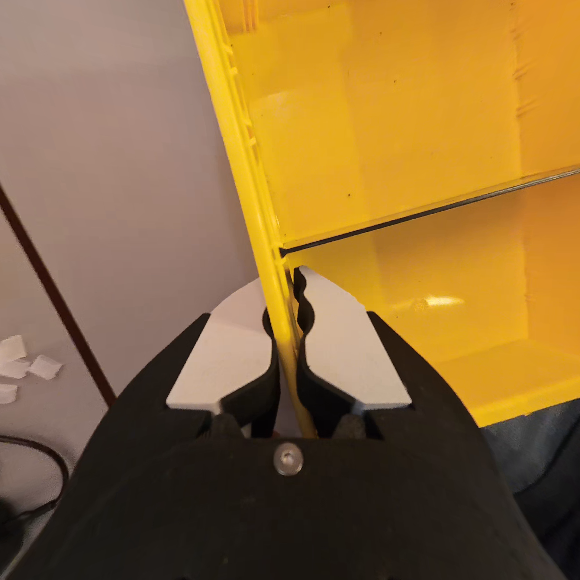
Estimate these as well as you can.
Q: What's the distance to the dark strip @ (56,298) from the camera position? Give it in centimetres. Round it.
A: 18
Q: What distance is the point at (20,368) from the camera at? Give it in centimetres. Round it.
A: 17
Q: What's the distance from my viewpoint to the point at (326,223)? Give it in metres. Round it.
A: 0.17
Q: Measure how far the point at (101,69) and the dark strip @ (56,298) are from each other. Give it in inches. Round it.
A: 6
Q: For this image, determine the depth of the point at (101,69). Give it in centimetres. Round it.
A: 16
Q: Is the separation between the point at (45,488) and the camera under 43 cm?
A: Yes
